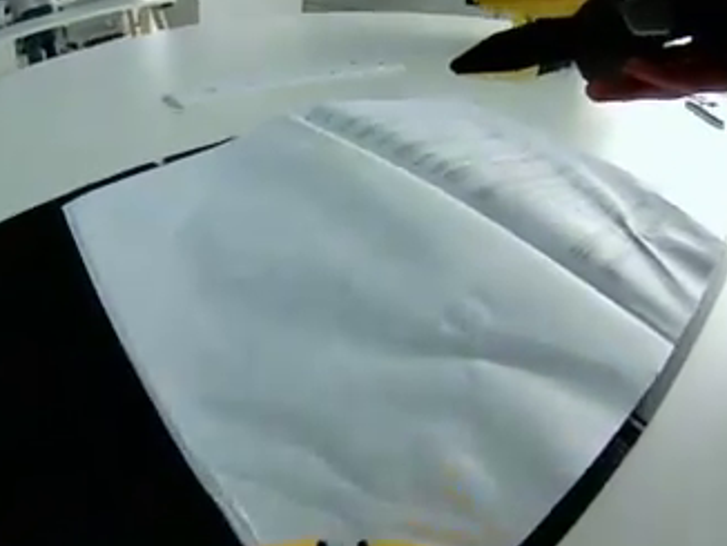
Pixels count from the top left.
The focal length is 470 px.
- real distance the point at (694, 255) to the point at (623, 330): 11.9 cm
- distance between the point at (451, 257) and the point at (708, 498): 15.7 cm
- distance from the point at (382, 90) to the point at (603, 453): 41.3 cm
